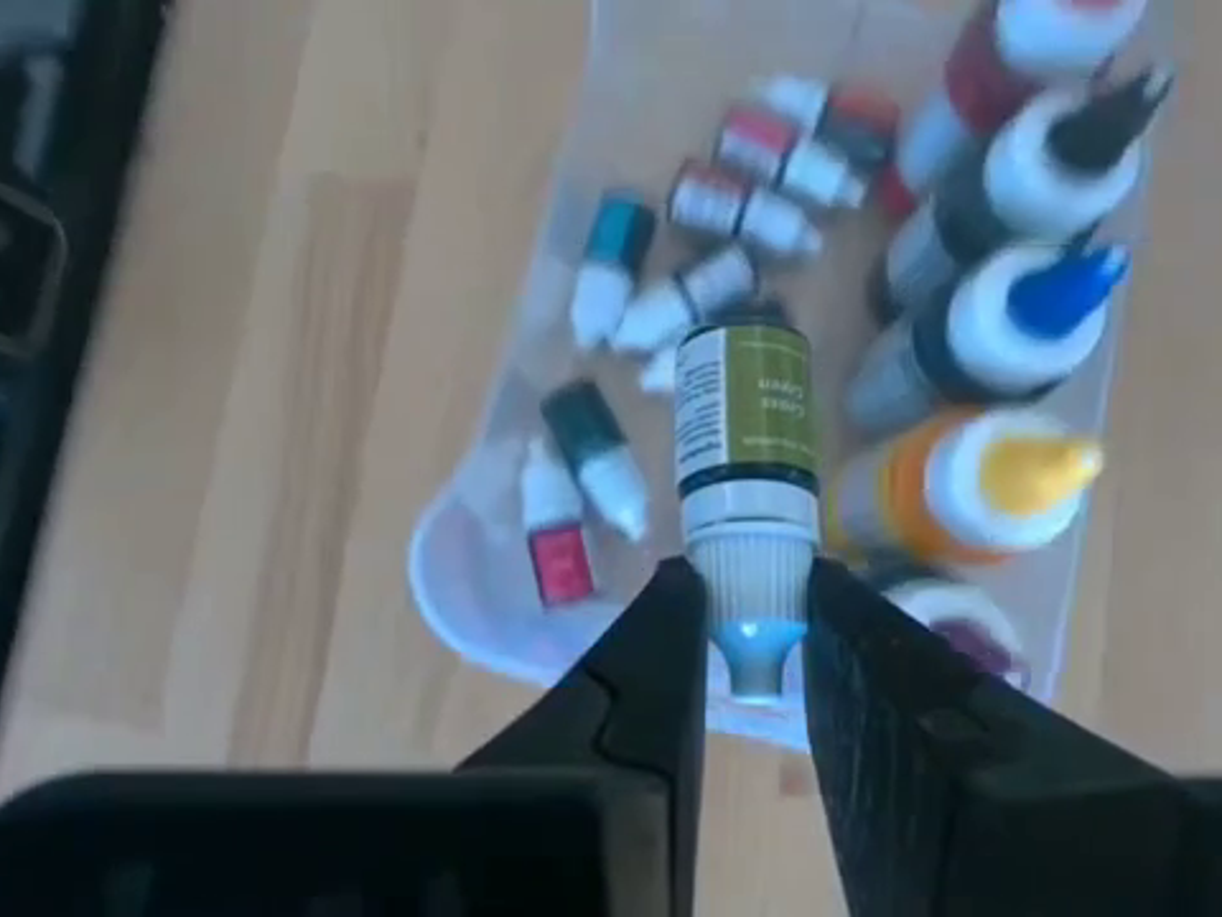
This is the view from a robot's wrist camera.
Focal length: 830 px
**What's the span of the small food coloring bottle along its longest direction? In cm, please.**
5

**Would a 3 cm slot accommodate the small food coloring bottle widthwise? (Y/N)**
Y

